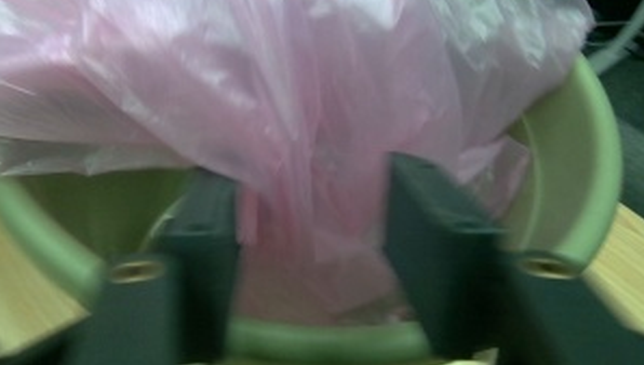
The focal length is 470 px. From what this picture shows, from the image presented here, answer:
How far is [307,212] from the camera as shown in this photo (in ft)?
0.35

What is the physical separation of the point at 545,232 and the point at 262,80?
0.09 meters

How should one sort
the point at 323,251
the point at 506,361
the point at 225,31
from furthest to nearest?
the point at 323,251, the point at 225,31, the point at 506,361

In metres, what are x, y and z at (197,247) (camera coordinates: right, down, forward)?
(-0.019, 0.010, 0.071)

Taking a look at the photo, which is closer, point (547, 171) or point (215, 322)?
point (215, 322)

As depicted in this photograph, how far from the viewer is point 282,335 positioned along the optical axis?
88 millimetres

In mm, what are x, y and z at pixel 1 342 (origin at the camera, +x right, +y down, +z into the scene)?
(-187, 94, 259)

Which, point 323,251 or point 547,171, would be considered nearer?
point 323,251

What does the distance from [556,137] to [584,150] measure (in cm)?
2.0

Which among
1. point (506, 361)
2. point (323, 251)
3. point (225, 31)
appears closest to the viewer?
point (506, 361)

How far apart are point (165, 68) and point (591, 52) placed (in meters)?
1.92

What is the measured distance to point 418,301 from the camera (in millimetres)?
86

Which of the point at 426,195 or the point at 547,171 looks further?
the point at 547,171

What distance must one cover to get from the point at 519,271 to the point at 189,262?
4.8 centimetres

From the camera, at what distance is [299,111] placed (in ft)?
0.32

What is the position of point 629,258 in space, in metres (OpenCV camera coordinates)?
(0.237, 0.058, 0.390)

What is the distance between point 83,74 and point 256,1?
1.47 inches

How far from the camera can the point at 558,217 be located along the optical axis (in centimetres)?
13.8

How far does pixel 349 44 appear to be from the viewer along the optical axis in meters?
0.10

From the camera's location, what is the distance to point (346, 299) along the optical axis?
128mm

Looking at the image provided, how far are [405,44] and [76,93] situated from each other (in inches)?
2.86

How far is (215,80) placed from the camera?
0.297ft

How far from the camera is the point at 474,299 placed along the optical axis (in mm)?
76
